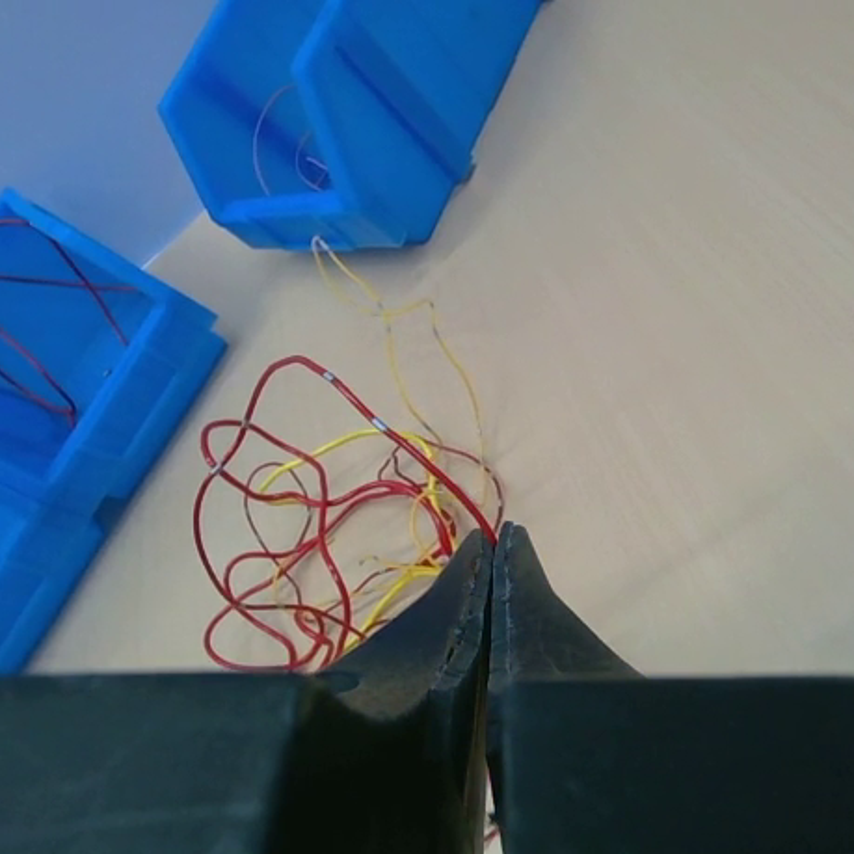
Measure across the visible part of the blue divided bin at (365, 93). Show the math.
True size ≈ 18.4 cm
Edge pixels: (166, 124), (482, 124)
Size in pixels = 482 - 166 = 316 px
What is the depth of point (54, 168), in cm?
56.7
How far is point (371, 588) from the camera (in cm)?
33.4
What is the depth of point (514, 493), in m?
0.309
